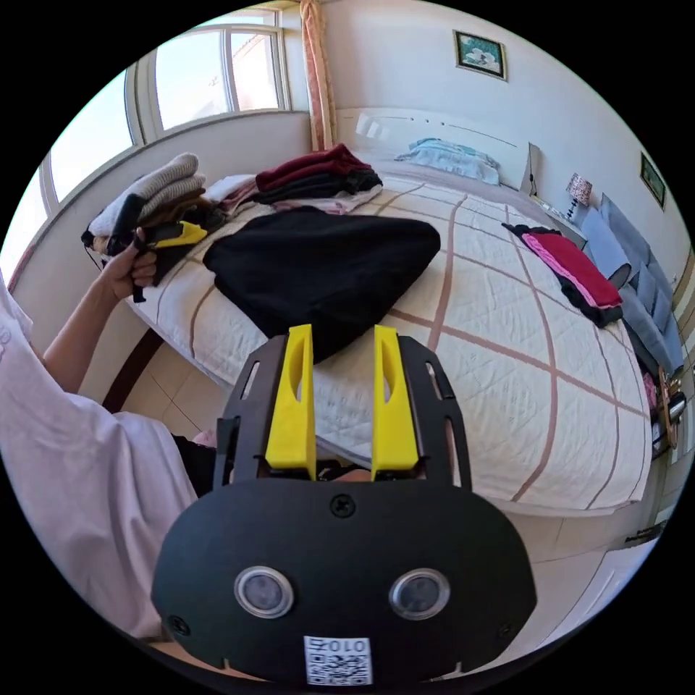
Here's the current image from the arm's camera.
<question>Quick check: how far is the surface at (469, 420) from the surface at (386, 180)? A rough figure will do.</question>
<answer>~83 centimeters</answer>
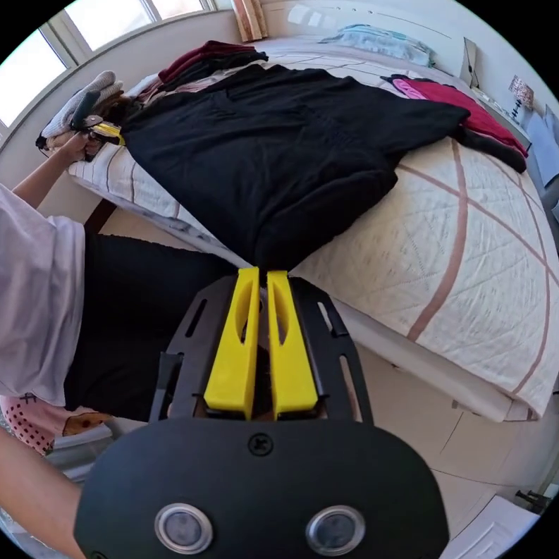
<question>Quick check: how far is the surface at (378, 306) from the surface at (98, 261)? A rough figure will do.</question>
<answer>~40 centimeters</answer>
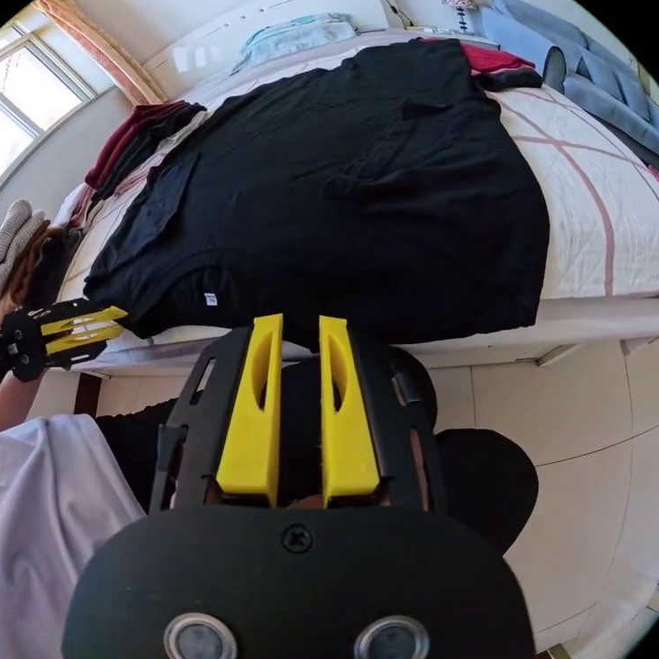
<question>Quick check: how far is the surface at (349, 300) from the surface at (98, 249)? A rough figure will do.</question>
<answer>~49 centimeters</answer>
